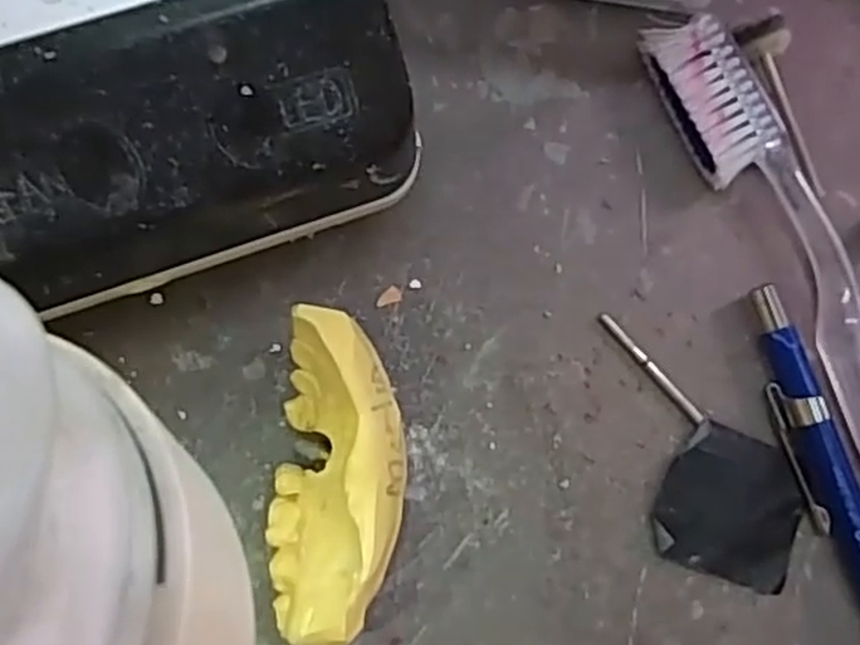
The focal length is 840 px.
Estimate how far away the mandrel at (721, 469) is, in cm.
19.4
